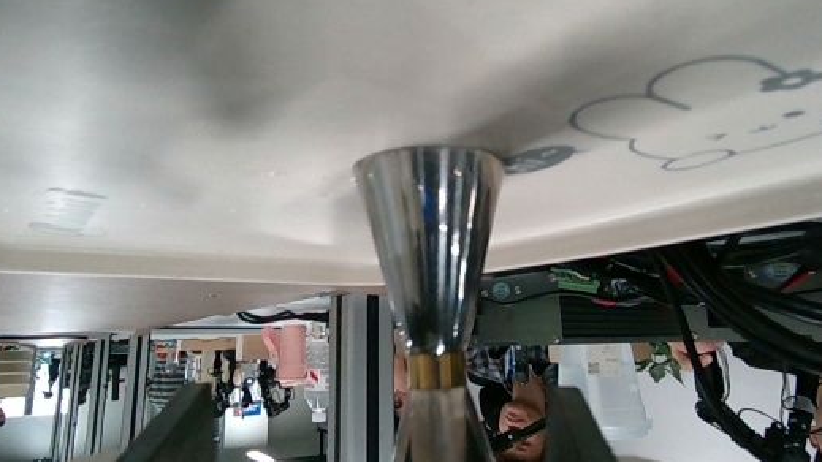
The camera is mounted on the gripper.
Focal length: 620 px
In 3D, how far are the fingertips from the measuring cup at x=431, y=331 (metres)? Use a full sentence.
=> The measuring cup at x=431, y=331 is located 0.035 metres from the end effector's fingertips.
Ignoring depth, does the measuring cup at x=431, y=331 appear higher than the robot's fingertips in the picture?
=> Yes.
